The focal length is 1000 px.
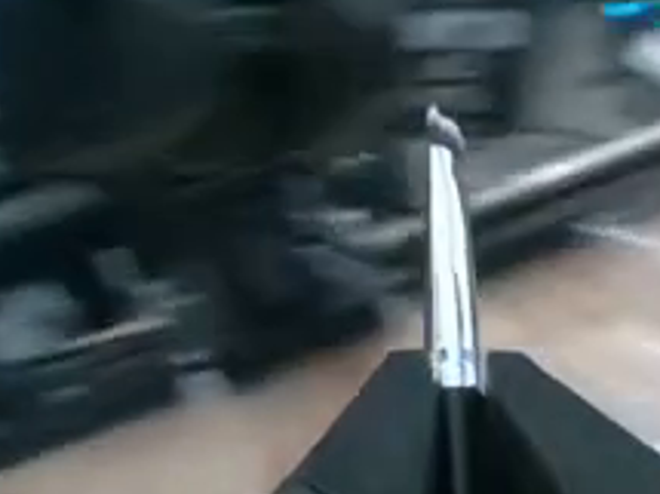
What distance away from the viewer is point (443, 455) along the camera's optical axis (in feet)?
0.293

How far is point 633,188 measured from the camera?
1.831 feet

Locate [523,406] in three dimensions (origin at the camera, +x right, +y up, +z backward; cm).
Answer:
(1.7, -1.4, -8.9)

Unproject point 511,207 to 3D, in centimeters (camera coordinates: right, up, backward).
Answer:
(10.5, 2.3, -57.1)

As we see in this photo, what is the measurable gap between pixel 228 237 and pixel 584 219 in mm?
194

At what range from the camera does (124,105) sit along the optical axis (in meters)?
0.201

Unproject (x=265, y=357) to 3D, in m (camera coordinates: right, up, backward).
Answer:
(-0.031, -0.054, -0.494)

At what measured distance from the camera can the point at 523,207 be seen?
569mm

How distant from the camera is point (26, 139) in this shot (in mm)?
211

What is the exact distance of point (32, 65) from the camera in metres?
0.209

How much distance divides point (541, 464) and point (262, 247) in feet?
1.411

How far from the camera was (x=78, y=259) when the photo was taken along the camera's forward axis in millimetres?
886

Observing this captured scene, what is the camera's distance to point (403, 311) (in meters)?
0.504

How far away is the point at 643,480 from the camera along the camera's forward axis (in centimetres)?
7.3
